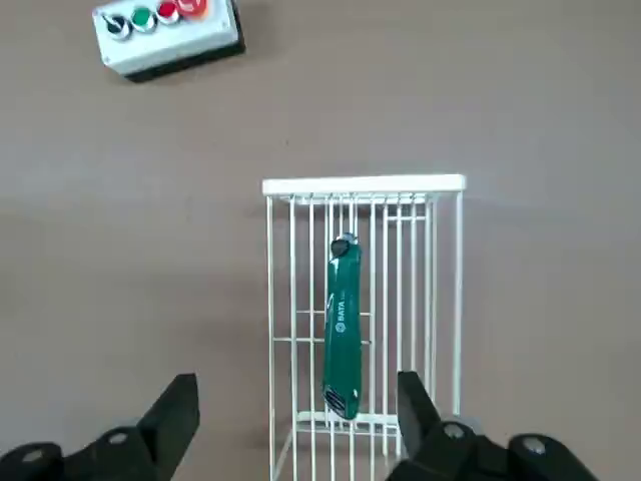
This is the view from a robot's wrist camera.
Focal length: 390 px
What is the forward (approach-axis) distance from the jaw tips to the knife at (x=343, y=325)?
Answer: 0.195 m.
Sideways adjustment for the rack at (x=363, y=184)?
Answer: 0.043 m to the right.
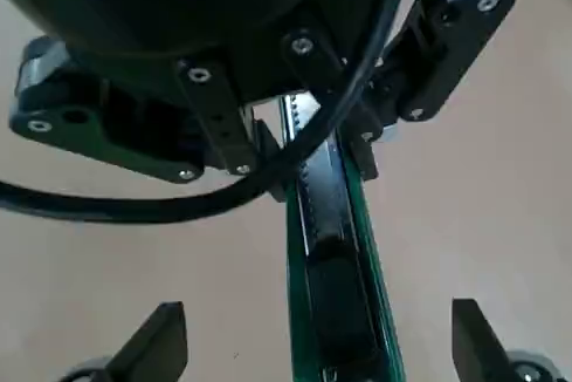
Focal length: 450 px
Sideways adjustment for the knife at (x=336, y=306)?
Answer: 0.005 m to the right.
